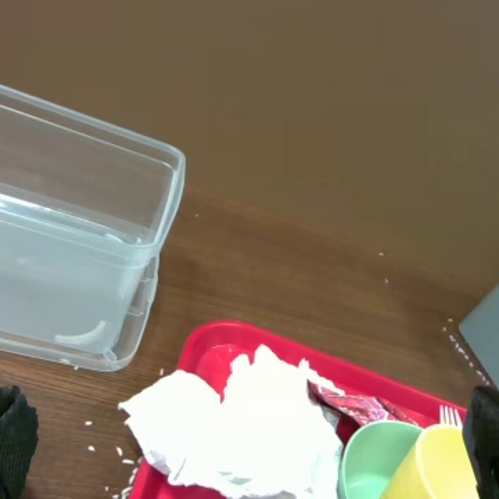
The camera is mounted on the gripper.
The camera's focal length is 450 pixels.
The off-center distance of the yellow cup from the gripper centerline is 11.6 centimeters right.
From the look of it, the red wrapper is 33.5 centimeters from the camera.
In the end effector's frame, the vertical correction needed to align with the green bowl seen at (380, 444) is 17.4 centimeters down.
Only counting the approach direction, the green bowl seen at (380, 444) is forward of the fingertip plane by 14.0 centimeters.
